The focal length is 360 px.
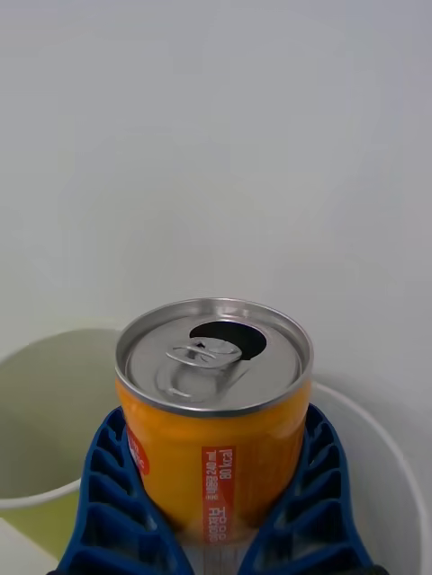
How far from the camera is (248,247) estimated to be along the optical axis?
293mm

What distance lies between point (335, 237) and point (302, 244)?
0.024m

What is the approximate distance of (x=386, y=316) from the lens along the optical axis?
26.6cm

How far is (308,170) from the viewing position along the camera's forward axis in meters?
0.247

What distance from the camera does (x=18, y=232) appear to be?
409mm

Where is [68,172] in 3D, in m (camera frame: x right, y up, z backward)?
(-0.141, 0.116, -0.346)

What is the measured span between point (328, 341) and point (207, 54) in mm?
239

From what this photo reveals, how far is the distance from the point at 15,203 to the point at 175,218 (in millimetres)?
205

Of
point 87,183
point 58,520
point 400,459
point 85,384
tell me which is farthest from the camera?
point 85,384

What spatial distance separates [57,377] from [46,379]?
0.039 feet

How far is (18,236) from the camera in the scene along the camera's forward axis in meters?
0.413

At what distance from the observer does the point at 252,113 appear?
0.247 meters

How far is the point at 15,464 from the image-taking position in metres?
0.364

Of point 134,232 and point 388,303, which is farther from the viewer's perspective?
point 134,232

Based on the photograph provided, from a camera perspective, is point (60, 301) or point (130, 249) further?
point (60, 301)

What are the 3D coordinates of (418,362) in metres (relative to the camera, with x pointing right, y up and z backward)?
(0.159, -0.056, -0.271)

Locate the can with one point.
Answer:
(213, 422)

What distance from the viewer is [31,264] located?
1.394 feet
